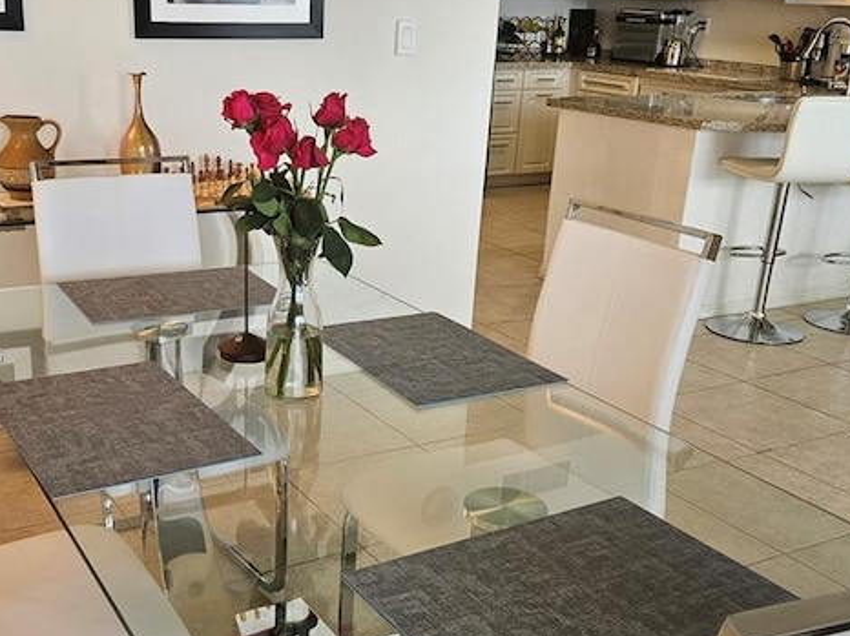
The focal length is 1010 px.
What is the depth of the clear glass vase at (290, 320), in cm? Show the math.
Opposite edges: (294, 244), (294, 399)
Physical span ~ 27.7 cm
Span in pixels = 399 - 244 = 155 px
Distance from the camera = focal length * physical span / span in pixels = 1010 * 27.7 / 155 = 180.5 cm
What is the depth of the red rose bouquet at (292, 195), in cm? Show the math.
Opposite edges: (339, 92), (339, 274)
Physical span ~ 29.5 cm
Span in pixels = 274 - 92 = 182 px
Distance from the camera = focal length * physical span / span in pixels = 1010 * 29.5 / 182 = 163.7 cm
